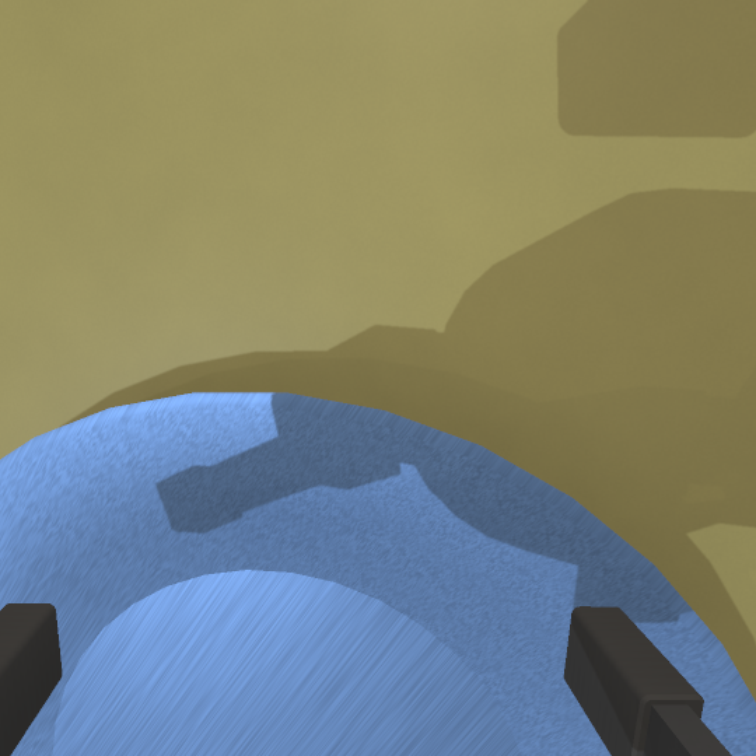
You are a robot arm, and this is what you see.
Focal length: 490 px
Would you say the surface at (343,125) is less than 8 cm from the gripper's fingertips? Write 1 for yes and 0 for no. 0
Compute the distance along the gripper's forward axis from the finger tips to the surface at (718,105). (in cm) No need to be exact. 4 cm
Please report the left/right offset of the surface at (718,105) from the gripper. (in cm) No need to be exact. 10 cm right
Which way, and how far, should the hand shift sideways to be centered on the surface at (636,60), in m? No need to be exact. 0.08 m right
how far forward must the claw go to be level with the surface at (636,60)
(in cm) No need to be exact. 4 cm
